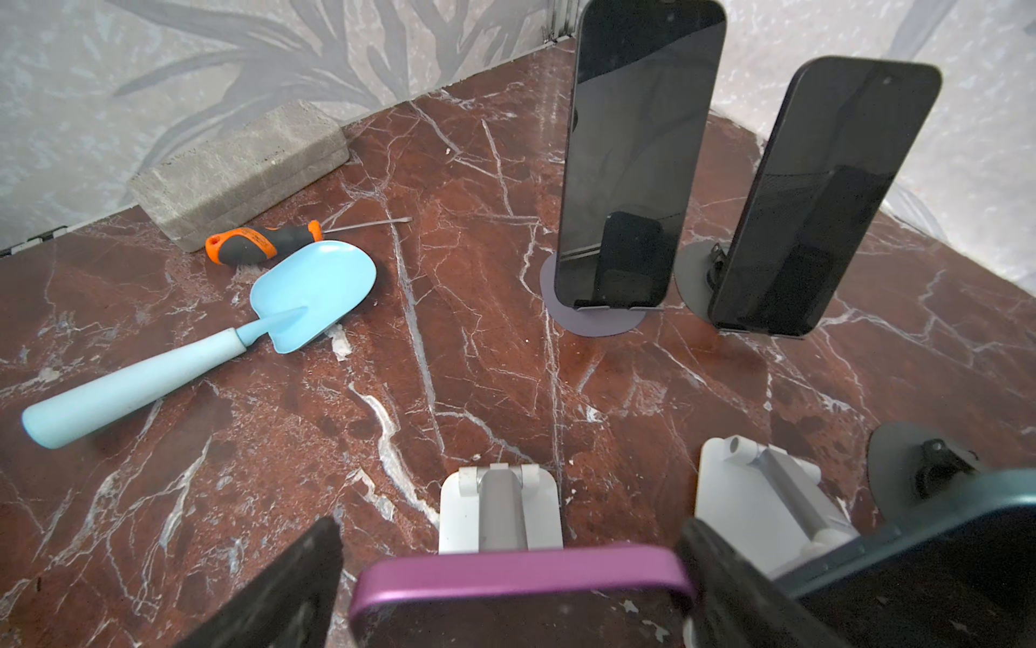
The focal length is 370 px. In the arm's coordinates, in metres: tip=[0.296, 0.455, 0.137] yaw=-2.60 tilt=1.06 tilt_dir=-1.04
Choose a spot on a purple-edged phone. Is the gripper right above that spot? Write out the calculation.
Purple-edged phone: pixel (521, 578)
Going straight down, the gripper lands at: (498, 555)
Error right in the picture ≈ 0.004 m
Error up in the picture ≈ -0.009 m
Picture right, in the arm's axes = (cos(yaw), sin(yaw)) = (cos(-2.60), sin(-2.60)) = (-0.857, -0.516)
Picture up, in the arm's axes = (-sin(yaw), cos(yaw)) = (0.516, -0.857)
Move = error right · picture right + error up · picture up = 0.004 · (-0.857, -0.516) + (-0.009) · (0.516, -0.857) = (-0.008, 0.006) m
New position = tip + move = (0.296, 0.455) + (-0.008, 0.006) = (0.288, 0.461) m
Length of the move = √((-0.008)² + 0.006²) = 0.010 m
Lined up (within 0.02 m)? 0.010 < 0.02, so yes
